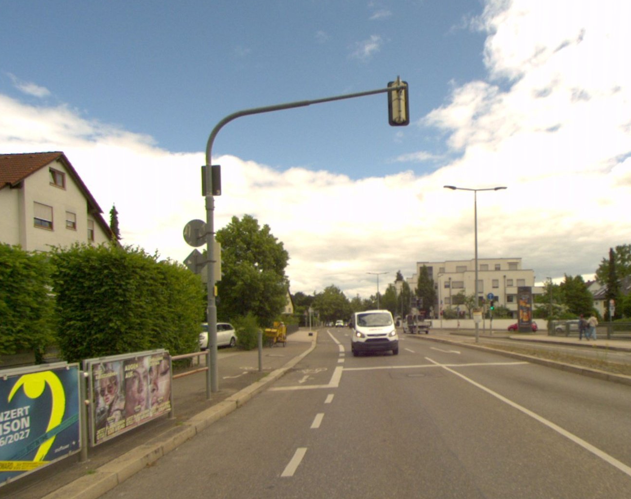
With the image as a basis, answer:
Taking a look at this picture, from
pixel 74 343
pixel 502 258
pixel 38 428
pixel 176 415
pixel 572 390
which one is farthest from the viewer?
pixel 502 258

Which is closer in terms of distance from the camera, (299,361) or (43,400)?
(43,400)

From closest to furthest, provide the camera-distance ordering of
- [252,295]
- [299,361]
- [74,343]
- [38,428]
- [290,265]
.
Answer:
[38,428], [74,343], [299,361], [252,295], [290,265]

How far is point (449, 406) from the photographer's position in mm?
7581

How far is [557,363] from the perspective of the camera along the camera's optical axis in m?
12.1

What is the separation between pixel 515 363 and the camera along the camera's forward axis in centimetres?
1406

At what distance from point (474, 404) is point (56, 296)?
8.68 m

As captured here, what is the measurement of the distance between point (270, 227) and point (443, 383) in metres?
21.4

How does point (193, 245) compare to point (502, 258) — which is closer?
point (193, 245)

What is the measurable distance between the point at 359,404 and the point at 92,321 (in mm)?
5703

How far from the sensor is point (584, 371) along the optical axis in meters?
10.3

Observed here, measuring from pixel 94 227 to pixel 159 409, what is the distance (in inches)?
1143

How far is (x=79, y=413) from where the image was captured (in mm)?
4905

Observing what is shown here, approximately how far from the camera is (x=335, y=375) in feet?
43.4

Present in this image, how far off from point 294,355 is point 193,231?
12.1 meters

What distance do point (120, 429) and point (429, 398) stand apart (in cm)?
570

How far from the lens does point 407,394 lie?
903 centimetres

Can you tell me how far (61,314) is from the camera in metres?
9.93

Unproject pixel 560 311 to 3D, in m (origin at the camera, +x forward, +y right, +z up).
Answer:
(58.98, 35.88, -8.64)

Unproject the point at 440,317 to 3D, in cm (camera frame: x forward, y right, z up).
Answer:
(7452, 2241, -1192)

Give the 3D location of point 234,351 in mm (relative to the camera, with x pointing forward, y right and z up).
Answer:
(22032, -3818, -5086)

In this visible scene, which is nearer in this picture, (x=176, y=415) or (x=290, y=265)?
(x=176, y=415)

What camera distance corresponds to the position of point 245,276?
26.7 meters
